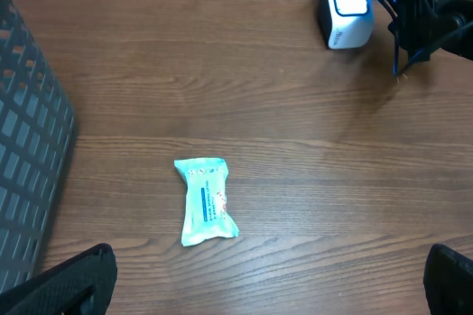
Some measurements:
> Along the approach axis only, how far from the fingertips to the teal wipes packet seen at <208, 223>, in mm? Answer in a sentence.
The approach-axis offset between the TCP and the teal wipes packet seen at <208, 223> is 247 millimeters.
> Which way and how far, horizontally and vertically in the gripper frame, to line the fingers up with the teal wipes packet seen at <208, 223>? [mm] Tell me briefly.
Move 77 millimeters left and 184 millimeters down.
